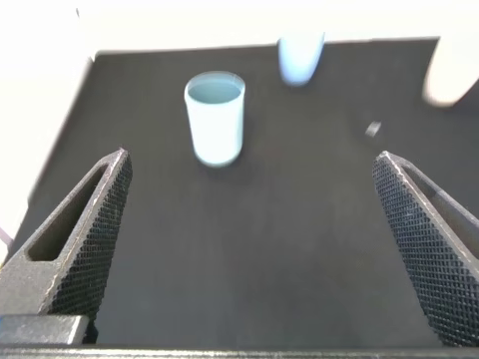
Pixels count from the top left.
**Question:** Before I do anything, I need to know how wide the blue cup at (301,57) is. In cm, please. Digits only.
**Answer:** 6.7

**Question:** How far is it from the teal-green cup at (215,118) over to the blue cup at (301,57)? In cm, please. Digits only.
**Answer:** 24.4

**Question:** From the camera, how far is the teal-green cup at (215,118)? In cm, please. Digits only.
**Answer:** 36.9

